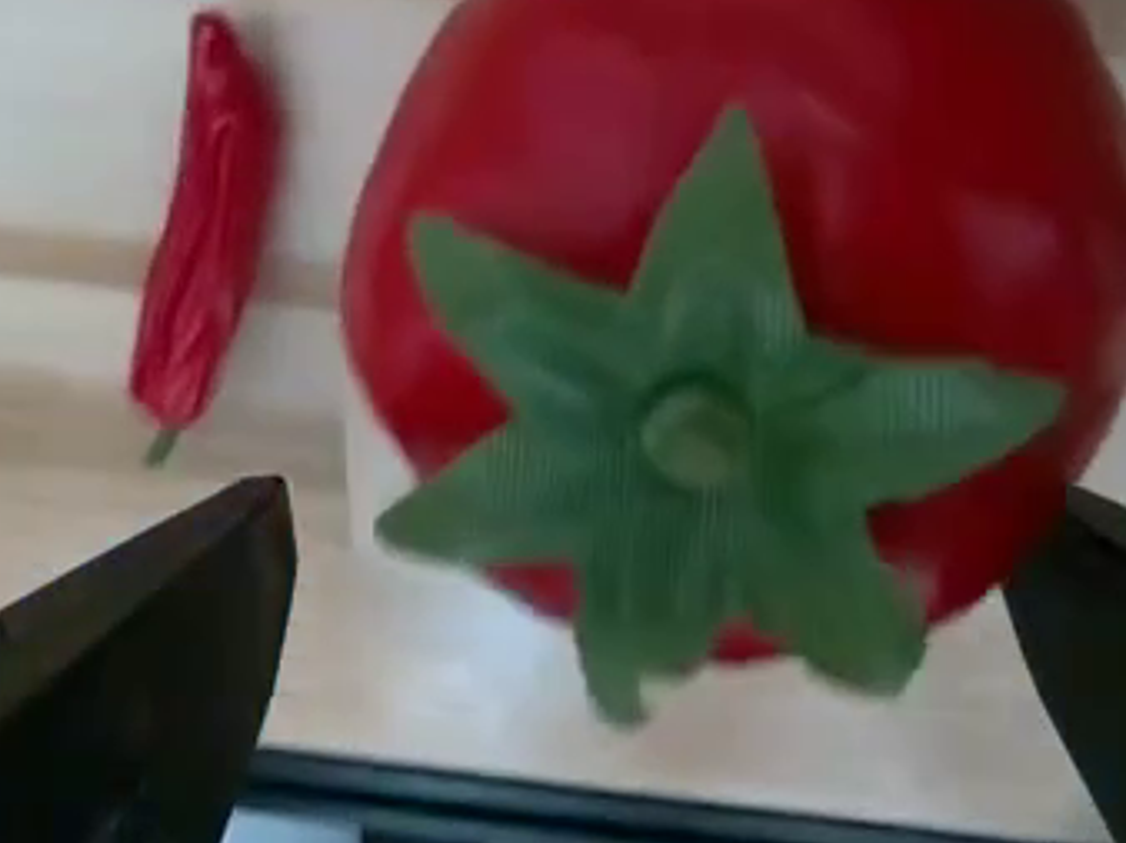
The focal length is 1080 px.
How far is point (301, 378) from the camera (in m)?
0.156
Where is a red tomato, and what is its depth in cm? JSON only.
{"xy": [751, 284], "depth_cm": 7.1}
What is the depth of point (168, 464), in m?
0.169
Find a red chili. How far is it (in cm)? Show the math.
Pixel: (198, 228)
Endpoints: (162, 234), (267, 253)
Size in pixels = sqrt((267 - 162)^2 + (253 - 234)^2) = 107 px
True size: about 1.3 cm
Depth = focal length * true size / size in pixels = 1080 * 1.3 / 107 = 13.1 cm
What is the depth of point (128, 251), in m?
0.147
